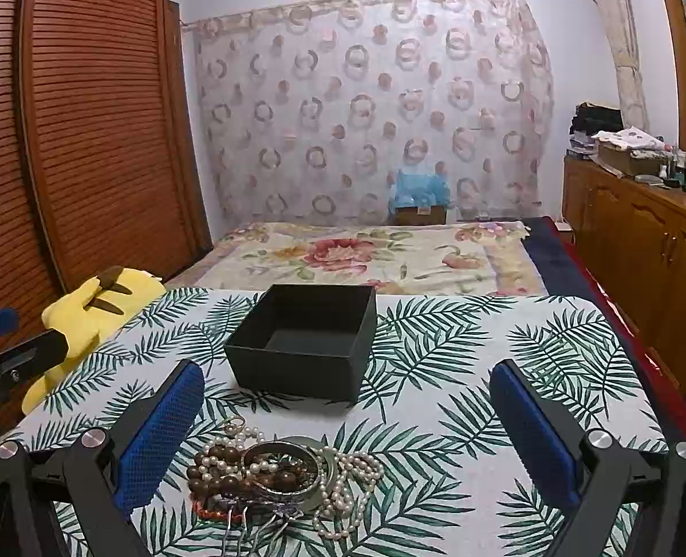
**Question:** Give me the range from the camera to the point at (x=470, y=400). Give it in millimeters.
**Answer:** The camera is 297mm from the point at (x=470, y=400).

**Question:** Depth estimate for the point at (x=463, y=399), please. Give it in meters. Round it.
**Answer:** The depth is 0.30m.

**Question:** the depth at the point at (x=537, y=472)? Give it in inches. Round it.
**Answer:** It's 3in away.

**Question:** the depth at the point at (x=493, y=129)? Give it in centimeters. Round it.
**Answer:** The point at (x=493, y=129) sits about 189cm away.

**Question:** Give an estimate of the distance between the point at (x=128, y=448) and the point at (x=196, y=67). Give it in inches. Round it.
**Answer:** About 104in apart.

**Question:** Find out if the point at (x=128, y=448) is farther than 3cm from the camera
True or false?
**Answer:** True

